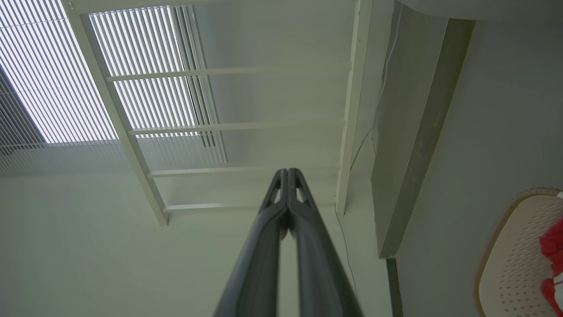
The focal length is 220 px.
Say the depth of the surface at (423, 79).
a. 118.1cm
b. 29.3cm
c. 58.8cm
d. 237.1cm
c
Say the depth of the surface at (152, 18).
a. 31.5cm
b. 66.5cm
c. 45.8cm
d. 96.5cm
b
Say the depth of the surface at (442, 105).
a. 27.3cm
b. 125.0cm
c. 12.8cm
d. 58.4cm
d
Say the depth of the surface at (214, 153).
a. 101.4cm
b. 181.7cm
a
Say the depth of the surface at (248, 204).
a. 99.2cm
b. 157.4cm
a
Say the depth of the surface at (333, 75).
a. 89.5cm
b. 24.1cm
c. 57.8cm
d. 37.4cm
a
